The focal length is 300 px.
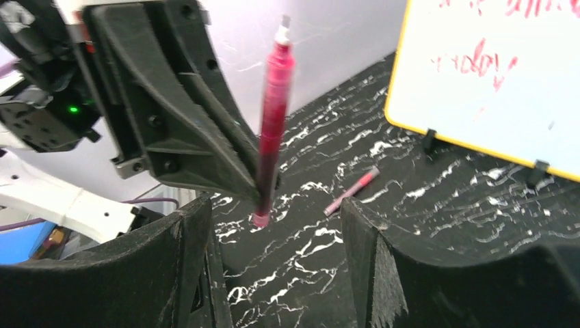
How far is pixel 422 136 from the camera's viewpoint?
0.526 m

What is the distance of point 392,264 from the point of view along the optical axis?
7.8 centimetres

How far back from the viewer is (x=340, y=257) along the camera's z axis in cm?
44.1

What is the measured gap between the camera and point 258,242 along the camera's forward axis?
523 mm

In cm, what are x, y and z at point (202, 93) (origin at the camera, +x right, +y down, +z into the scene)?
(-4.8, -4.0, 16.2)

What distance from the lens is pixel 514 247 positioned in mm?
355

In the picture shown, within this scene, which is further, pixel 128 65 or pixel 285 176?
pixel 285 176

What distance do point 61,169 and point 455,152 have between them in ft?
2.690

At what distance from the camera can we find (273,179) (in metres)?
0.142

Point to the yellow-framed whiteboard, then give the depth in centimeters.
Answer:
(492, 76), 40.5 centimeters

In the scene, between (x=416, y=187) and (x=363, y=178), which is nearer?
(x=416, y=187)

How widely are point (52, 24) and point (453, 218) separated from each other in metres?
0.468

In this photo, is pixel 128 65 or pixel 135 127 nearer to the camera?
pixel 128 65

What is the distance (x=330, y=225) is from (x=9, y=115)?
0.406 m

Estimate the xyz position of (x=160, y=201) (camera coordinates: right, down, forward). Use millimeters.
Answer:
(-315, 84, 715)

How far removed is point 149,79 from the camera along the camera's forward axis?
14.8 centimetres

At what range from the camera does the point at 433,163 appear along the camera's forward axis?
480 millimetres

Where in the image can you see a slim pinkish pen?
(351, 192)

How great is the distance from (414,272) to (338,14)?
72.7 centimetres
